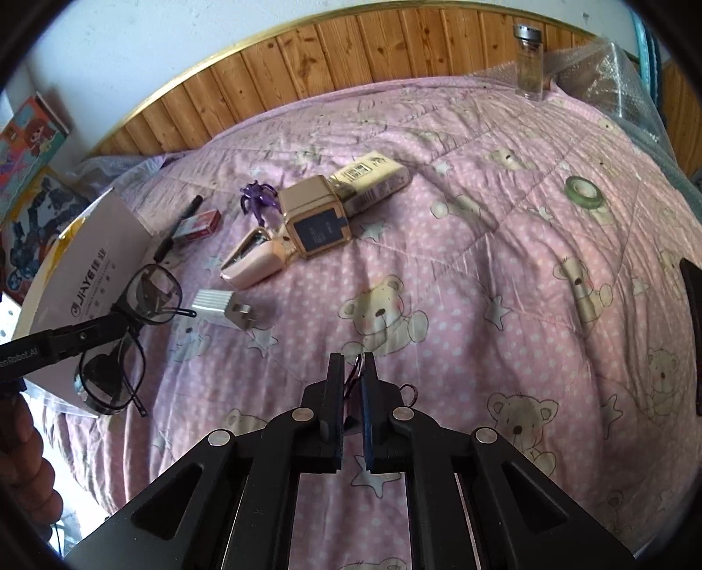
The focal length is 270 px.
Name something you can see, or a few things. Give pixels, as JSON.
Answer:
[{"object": "white cardboard box", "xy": [91, 268]}, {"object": "glasses", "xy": [131, 307]}]

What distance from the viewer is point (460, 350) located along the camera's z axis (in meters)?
0.153

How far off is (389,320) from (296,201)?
121mm

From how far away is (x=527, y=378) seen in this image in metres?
0.130

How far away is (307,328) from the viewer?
19.3 cm

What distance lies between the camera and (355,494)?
12.1 cm

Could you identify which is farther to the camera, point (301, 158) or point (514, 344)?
point (301, 158)

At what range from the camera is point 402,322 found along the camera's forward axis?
0.578 ft

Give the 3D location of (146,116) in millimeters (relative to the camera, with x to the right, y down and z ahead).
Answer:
(-589, -511, 500)

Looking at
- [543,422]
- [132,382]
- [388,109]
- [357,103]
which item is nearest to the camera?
[543,422]

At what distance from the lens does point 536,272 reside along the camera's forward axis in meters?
0.168

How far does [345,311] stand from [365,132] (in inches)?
12.23

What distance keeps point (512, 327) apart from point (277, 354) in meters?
0.163

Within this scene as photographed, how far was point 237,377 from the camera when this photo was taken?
184 mm

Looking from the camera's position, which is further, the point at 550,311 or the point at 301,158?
the point at 301,158

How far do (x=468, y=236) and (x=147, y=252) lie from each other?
437mm

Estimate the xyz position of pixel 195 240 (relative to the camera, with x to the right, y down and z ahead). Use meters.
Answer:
(-0.196, -0.065, 0.308)

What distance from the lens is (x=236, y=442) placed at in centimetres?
6.4
